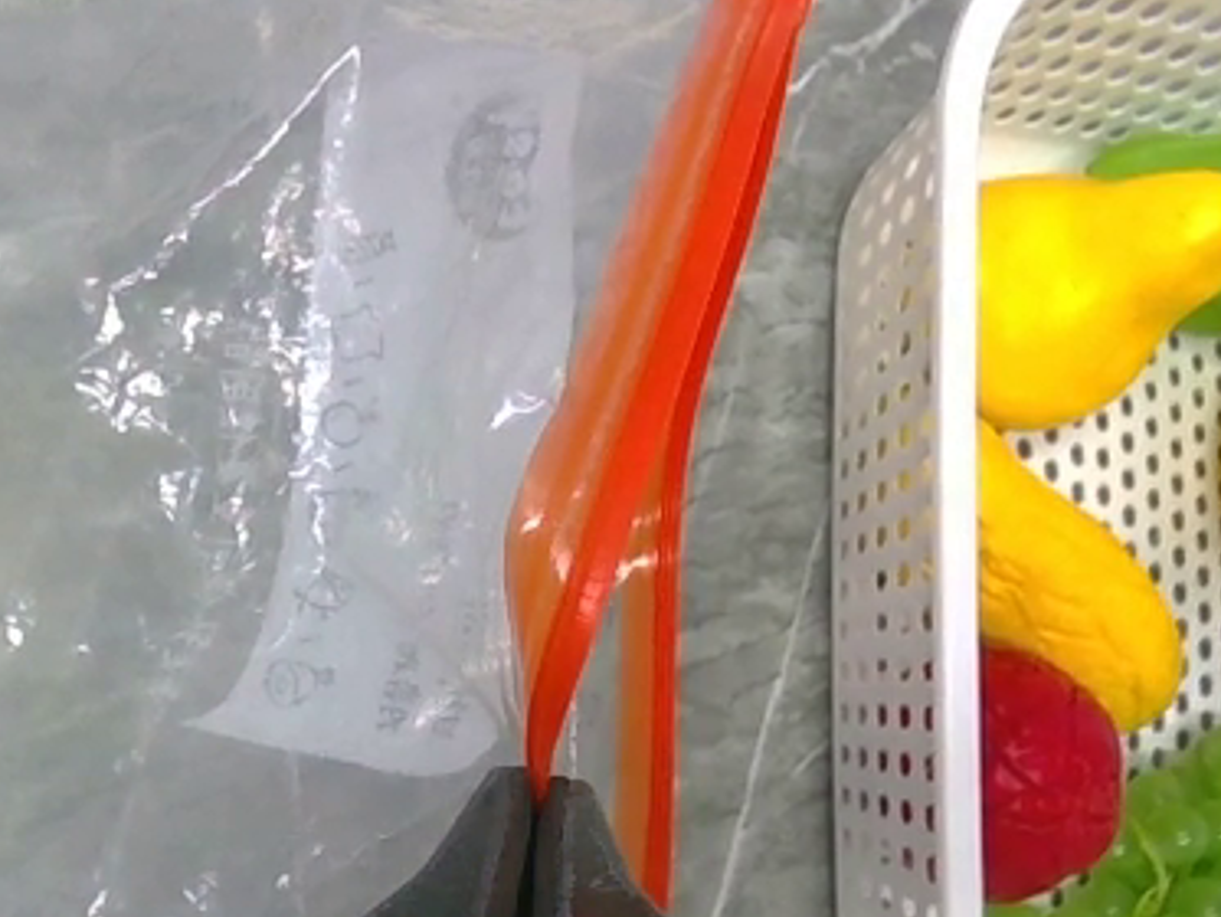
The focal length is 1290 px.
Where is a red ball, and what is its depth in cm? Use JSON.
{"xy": [1049, 741], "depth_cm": 31.4}
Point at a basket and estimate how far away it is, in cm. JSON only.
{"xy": [1121, 21], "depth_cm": 33.6}
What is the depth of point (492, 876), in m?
0.108
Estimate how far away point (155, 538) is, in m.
0.298
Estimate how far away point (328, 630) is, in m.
0.312
